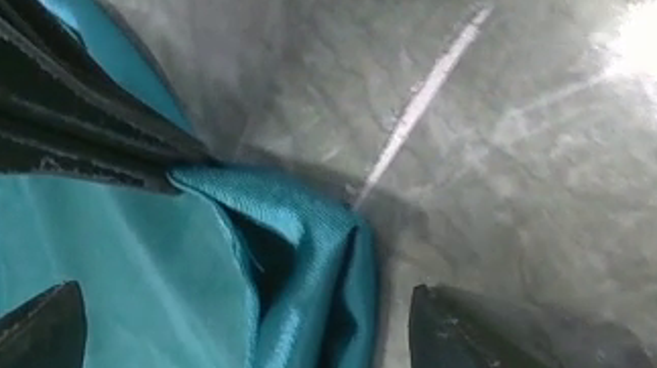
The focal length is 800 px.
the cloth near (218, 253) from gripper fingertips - 5.5 cm
